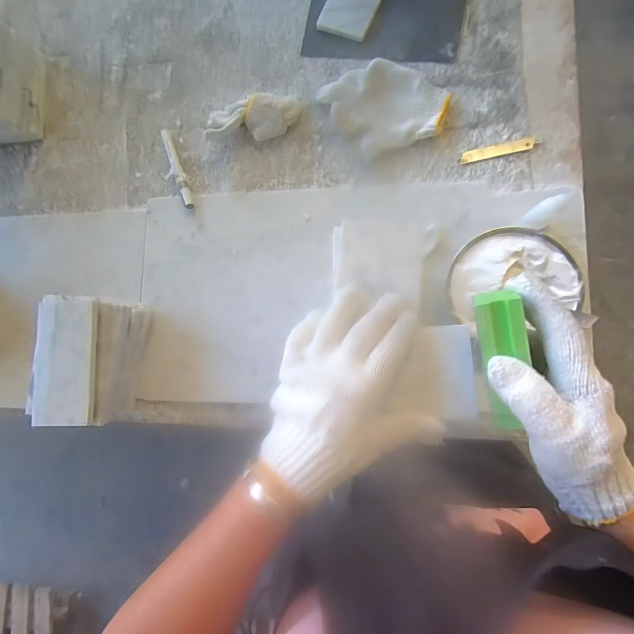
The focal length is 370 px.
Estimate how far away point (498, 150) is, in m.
0.492
